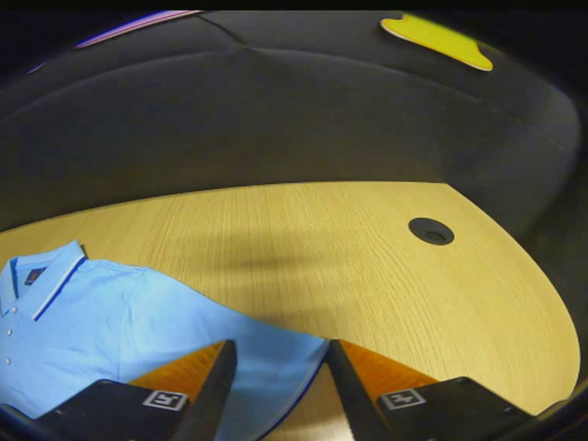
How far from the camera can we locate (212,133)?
268mm

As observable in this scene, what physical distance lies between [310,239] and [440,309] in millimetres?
155

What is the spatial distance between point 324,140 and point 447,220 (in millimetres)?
214

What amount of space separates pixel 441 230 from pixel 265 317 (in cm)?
25.6

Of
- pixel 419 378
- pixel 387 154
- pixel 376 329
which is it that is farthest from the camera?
pixel 387 154

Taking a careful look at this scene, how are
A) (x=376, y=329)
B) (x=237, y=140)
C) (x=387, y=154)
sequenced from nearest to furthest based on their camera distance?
1. (x=376, y=329)
2. (x=237, y=140)
3. (x=387, y=154)

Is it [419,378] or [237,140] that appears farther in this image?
[237,140]

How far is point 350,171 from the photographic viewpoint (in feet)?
1.212

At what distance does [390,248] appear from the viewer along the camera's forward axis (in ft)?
0.823

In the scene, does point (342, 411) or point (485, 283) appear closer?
point (342, 411)

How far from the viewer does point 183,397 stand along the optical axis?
0.062 metres

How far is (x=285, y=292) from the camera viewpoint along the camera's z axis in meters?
0.199

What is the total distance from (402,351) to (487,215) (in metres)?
0.339

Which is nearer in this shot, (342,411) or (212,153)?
(342,411)

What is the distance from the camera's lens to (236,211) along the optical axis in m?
0.294

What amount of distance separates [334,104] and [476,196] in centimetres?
42.4

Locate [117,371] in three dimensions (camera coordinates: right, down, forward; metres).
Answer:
(-0.132, 0.124, 0.114)

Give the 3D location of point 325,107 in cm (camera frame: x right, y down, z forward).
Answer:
(4.0, -15.7, 27.0)

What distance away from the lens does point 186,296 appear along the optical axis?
0.182m

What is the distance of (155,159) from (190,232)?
0.123 meters

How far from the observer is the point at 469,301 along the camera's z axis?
0.624 feet

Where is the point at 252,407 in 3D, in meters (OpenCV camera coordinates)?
(-0.025, 0.135, 0.113)

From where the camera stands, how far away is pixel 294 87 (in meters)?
0.240
